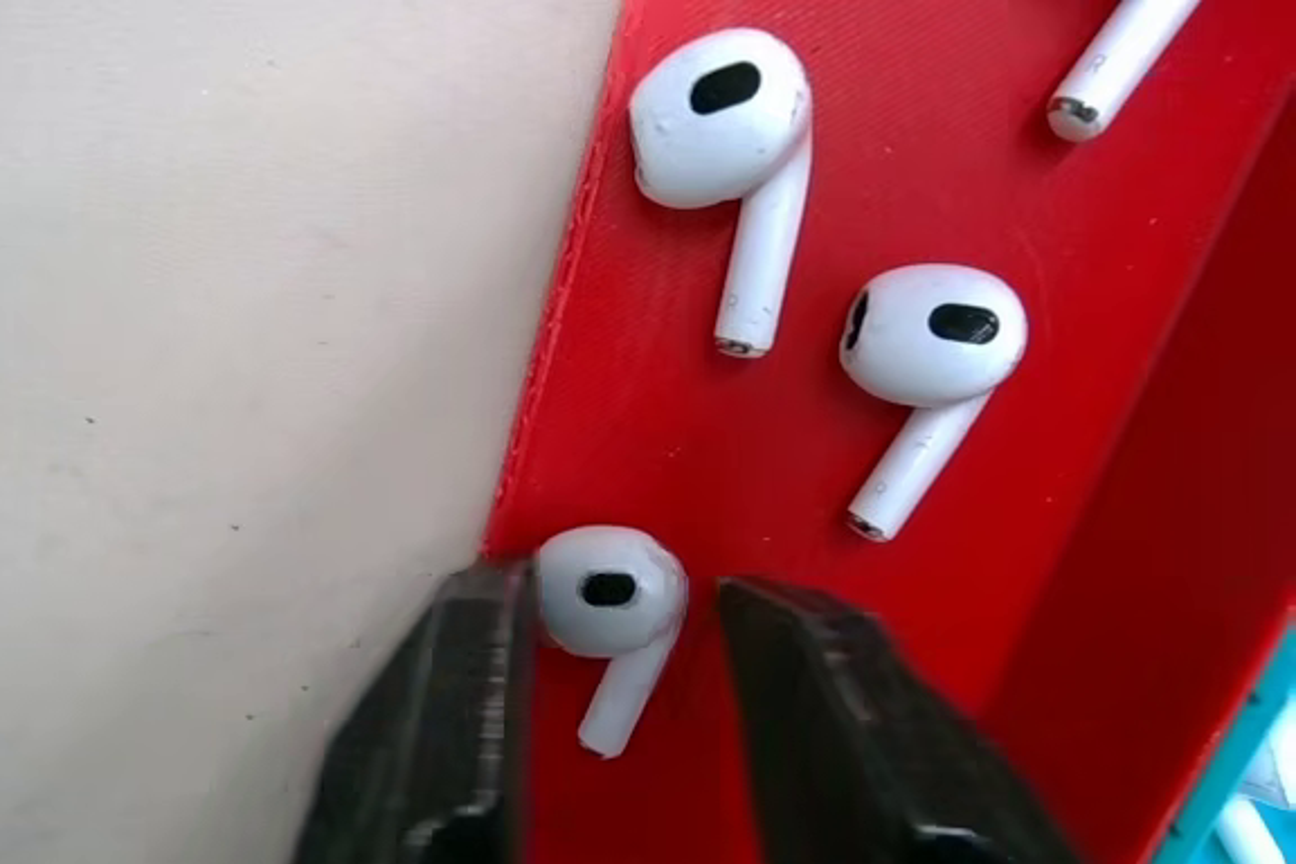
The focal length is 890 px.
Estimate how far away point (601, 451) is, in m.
0.104
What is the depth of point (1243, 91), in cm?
9.8
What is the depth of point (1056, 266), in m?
0.102
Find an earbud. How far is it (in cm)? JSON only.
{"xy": [723, 106], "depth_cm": 8.2}
